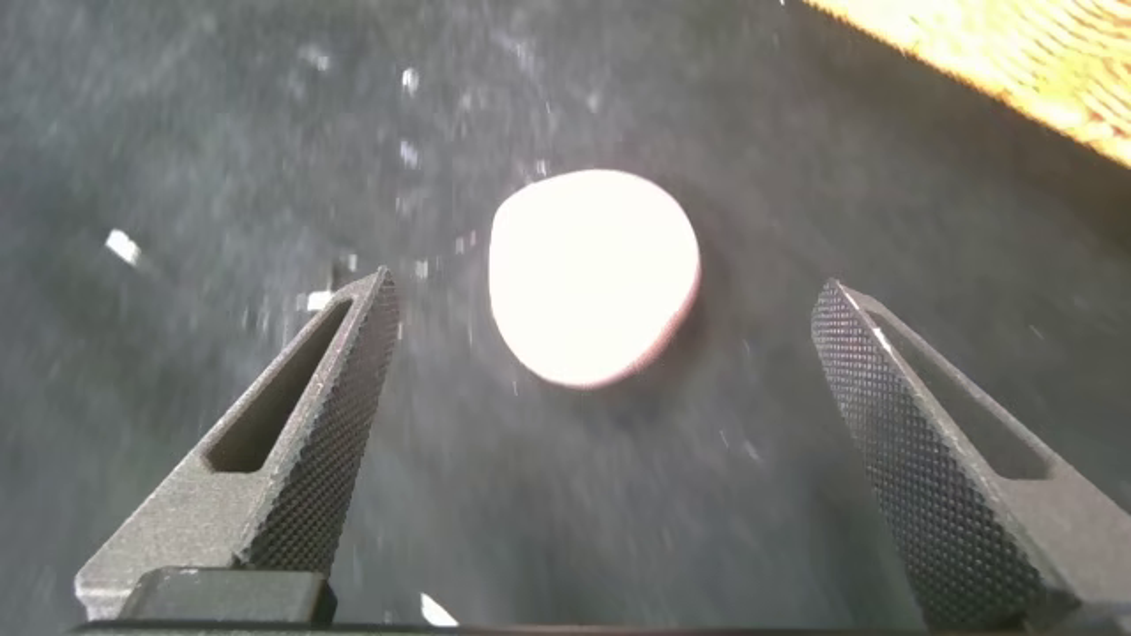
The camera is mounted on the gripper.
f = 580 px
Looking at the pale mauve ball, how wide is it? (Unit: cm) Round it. 7
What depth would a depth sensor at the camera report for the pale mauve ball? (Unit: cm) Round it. 17
